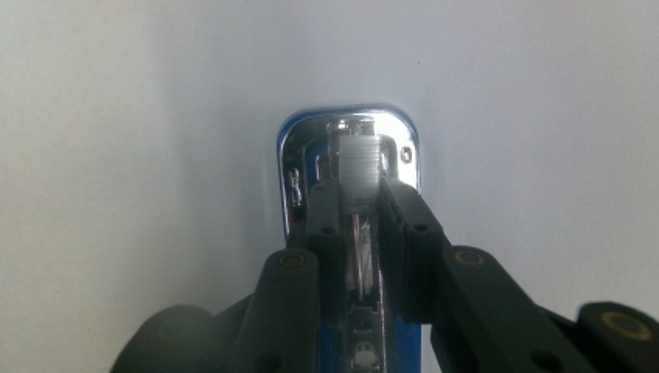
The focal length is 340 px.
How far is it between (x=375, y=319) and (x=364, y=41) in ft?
0.351

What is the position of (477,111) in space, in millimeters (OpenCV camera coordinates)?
(63, -32, 142)

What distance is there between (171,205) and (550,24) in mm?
177

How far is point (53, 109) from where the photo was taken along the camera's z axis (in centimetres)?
14.4

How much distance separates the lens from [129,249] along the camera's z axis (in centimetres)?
15.1

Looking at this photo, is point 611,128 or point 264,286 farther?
point 611,128

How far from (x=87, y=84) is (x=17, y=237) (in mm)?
76

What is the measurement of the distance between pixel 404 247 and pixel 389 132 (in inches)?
2.49

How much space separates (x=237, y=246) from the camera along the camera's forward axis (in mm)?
150

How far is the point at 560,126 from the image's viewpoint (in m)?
0.142

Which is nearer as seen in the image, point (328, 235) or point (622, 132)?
point (328, 235)

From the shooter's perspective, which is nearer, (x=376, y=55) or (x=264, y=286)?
(x=264, y=286)

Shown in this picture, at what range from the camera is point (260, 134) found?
0.144 m

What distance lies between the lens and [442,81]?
0.462ft

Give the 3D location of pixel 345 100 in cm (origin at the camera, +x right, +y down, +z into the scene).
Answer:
(0.7, -3.6, 14.2)

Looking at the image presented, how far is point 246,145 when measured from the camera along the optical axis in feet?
0.475

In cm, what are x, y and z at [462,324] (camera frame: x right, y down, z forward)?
(2.3, 2.4, 5.8)

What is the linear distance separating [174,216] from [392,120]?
0.334 ft

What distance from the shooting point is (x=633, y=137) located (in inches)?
5.60

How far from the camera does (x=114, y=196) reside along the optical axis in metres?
0.148
